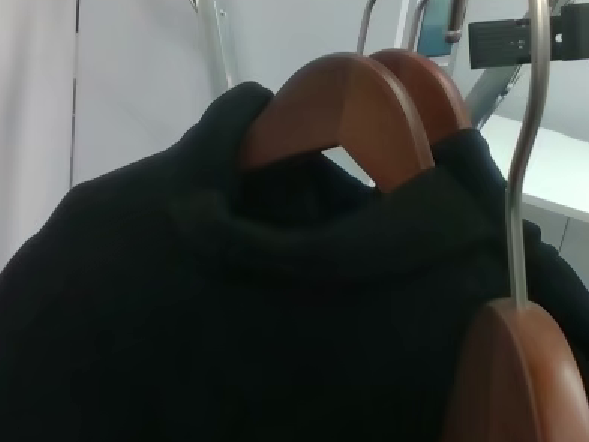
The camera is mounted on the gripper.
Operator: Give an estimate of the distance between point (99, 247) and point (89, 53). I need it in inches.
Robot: 29.1
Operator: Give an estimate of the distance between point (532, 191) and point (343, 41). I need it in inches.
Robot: 41.2
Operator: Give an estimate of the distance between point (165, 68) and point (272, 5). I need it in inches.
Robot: 6.7
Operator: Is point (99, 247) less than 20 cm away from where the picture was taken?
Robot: No.
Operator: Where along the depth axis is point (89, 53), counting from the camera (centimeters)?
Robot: 118.3
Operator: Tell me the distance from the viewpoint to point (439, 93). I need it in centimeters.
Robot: 45.0
